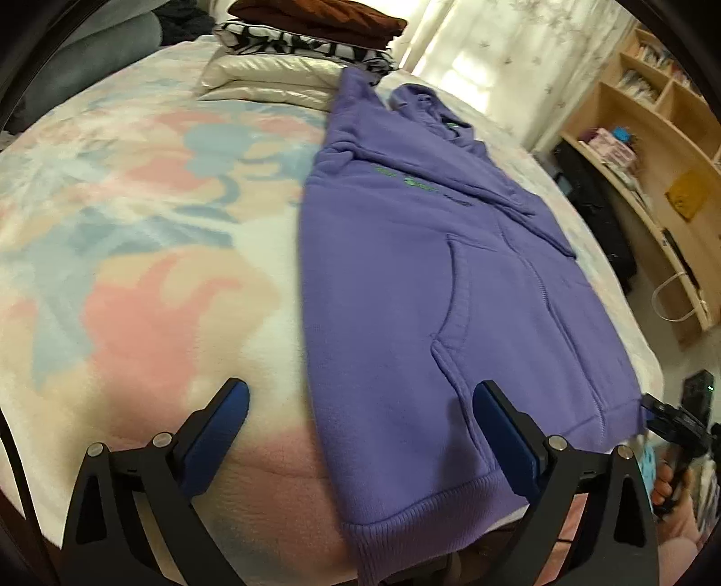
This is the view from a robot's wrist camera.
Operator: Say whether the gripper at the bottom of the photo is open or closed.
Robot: It is open.
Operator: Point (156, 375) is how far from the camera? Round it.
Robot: 9 cm
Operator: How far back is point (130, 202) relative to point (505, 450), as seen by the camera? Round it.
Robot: 6 cm
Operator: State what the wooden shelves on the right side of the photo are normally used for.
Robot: They are normally used for storing and displaying items such as books.
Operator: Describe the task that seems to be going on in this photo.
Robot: A hooded sweatshirt laid out on a bed seems to be getting folded or straightened with two grippers.
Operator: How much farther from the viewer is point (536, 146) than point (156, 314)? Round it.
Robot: 103 cm
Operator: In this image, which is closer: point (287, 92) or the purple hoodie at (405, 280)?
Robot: The purple hoodie at (405, 280)
